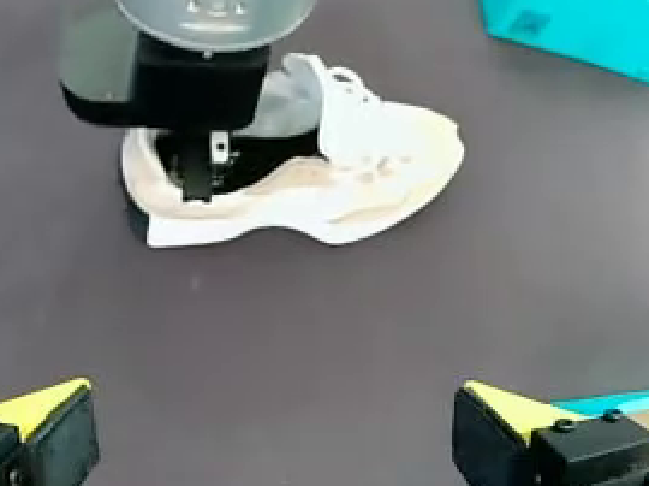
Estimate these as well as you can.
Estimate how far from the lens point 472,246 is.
Around 46.5 centimeters.
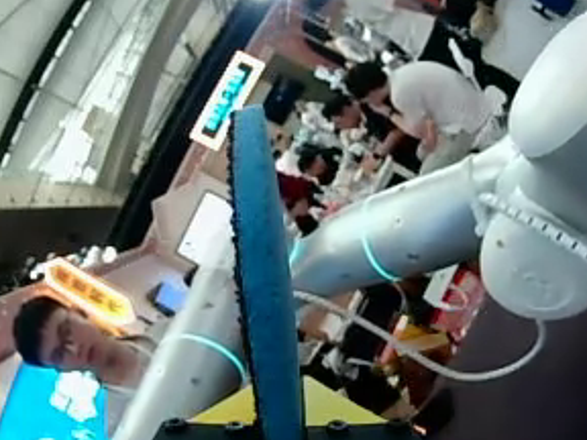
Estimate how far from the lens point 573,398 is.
Around 49.4 centimeters.
